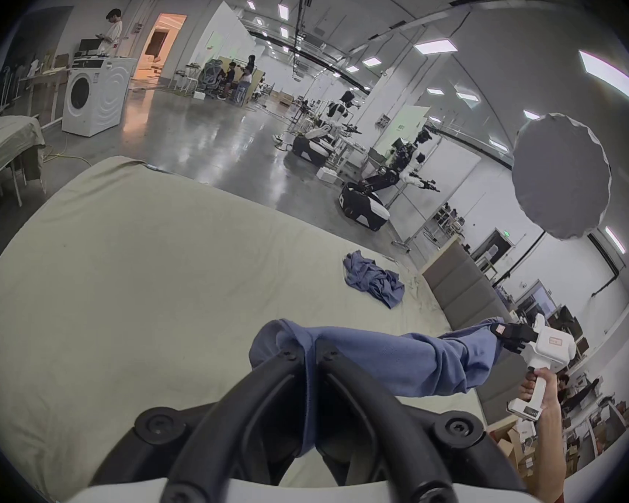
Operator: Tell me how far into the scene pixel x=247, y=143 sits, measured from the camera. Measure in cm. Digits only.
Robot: 290.9
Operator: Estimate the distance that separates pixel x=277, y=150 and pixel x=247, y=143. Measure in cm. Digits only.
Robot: 58.3
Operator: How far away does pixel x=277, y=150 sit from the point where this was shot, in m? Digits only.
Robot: 3.334
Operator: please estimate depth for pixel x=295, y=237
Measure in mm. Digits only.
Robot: 871
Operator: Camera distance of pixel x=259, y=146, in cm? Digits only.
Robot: 301.3
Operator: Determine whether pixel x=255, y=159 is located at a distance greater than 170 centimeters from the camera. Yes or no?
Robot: Yes
